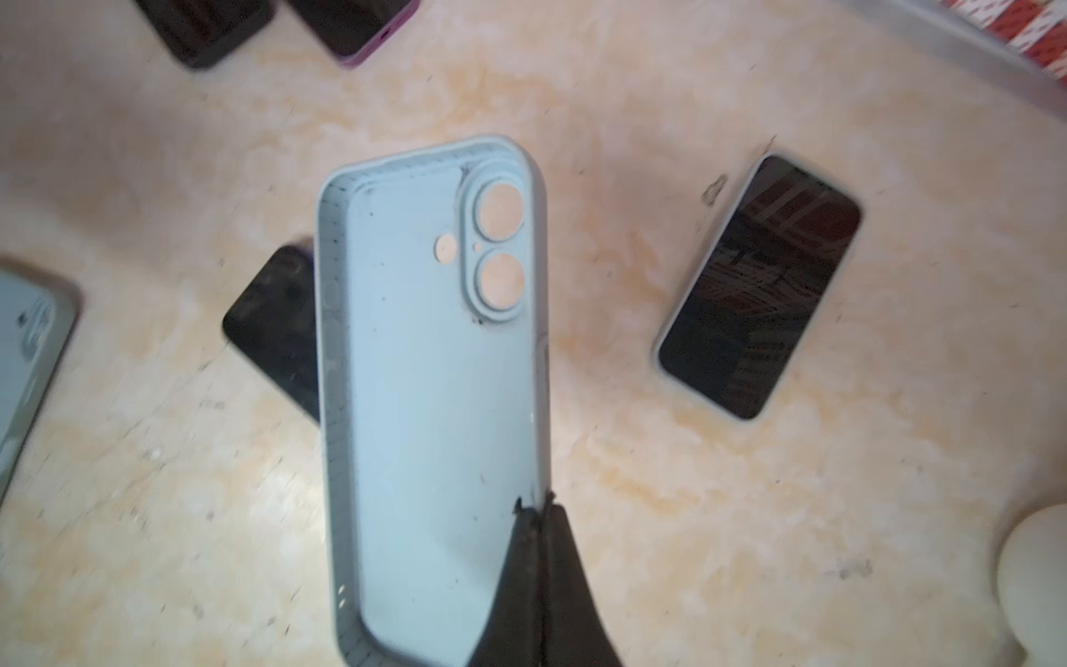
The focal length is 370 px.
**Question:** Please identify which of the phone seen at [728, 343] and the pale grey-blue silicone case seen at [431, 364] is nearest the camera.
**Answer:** the pale grey-blue silicone case

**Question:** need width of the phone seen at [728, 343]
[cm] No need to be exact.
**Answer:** 7 cm

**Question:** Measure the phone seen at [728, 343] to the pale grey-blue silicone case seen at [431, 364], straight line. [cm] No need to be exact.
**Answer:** 19 cm

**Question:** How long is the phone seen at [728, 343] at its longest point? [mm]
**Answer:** 146 mm

